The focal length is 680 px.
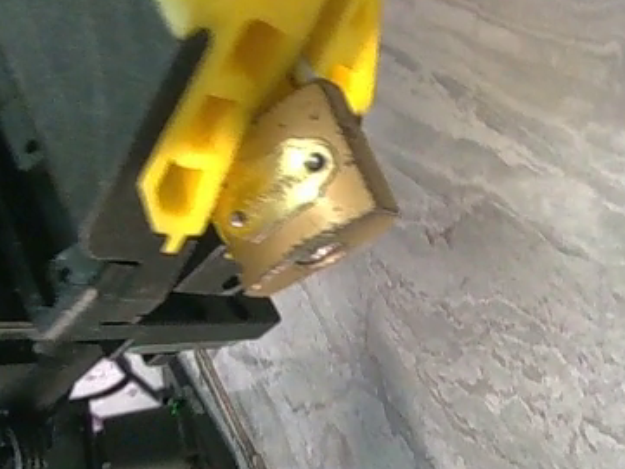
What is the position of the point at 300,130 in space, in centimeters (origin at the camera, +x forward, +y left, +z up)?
(11.2, 0.2, 1.7)

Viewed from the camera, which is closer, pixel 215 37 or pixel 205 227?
pixel 215 37

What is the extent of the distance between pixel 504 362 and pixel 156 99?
8.9 centimetres

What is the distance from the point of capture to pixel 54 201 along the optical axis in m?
0.12

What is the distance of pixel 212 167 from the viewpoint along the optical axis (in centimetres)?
11.5

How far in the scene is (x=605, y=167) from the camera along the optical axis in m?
0.11

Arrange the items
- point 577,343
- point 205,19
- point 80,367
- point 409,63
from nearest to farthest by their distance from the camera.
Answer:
1. point 205,19
2. point 577,343
3. point 80,367
4. point 409,63

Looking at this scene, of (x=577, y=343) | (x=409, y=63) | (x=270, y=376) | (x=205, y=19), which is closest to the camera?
(x=205, y=19)

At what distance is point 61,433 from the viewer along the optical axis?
1.360ft

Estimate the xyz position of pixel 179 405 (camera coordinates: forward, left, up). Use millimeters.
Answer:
(457, 92, -119)

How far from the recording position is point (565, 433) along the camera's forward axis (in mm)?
126

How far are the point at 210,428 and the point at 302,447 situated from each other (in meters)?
0.17

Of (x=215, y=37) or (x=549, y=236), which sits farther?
(x=549, y=236)

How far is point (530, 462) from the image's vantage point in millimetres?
136

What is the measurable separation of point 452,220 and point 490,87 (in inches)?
1.22

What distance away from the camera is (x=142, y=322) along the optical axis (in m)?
0.13

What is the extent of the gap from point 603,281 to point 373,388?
100 millimetres

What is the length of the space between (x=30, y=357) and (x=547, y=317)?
0.319 feet

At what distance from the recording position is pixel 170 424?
0.45 m

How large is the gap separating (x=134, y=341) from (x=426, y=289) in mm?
72

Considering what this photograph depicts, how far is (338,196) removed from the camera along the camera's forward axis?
0.354 feet

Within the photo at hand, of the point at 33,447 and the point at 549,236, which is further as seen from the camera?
the point at 33,447

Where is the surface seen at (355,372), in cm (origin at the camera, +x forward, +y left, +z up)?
(21.1, -1.3, -4.4)
